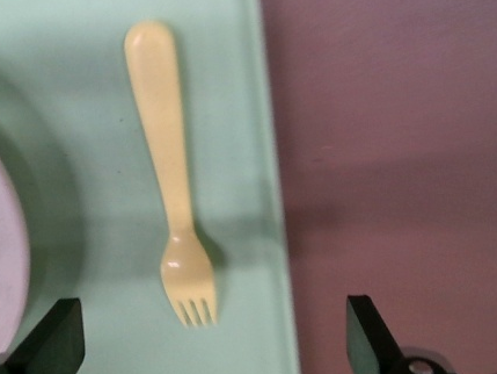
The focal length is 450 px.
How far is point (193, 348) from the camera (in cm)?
25.0
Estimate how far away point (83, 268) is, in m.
0.237
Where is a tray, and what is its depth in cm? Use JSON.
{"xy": [242, 34], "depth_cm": 20.4}
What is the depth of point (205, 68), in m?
0.209
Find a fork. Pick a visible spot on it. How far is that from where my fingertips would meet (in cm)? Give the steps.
Where the fingertips would meet: at (215, 303), depth ≈ 16.4 cm
Fork: at (170, 174), depth ≈ 21.8 cm
Forward = object depth - fingertip depth = 21.8 - 16.4 = 5.4 cm
Right of the fingertips ≈ -2.5 cm
Down from the fingertips ≈ -4.3 cm
Distance = √(forward² + right² + down²) = √(5.4² + (-2.5)² + (-4.3)²) = 7.3 cm
